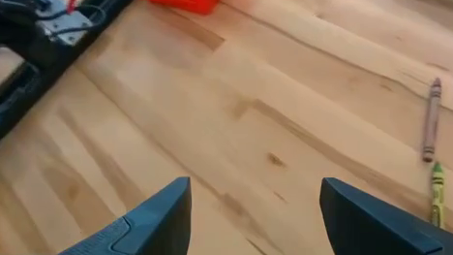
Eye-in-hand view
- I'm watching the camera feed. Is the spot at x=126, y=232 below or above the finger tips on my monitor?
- In the photo, the spot at x=126, y=232 is below the finger tips.
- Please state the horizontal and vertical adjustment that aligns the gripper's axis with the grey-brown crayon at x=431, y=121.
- The sideways and vertical offset from the gripper's axis to the grey-brown crayon at x=431, y=121 is 18.7 centimetres right and 3.5 centimetres down.
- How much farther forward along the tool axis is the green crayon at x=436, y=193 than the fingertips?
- Approximately 15.8 centimetres.
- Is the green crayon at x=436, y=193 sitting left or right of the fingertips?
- For the green crayon at x=436, y=193, it's right.
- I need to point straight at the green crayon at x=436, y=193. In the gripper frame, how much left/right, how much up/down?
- The sideways and vertical offset from the gripper's axis to the green crayon at x=436, y=193 is 17.6 centimetres right and 9.0 centimetres down.
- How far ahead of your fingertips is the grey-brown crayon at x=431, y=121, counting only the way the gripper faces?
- Looks like 20.5 centimetres.
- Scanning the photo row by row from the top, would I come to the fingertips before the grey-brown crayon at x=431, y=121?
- No.
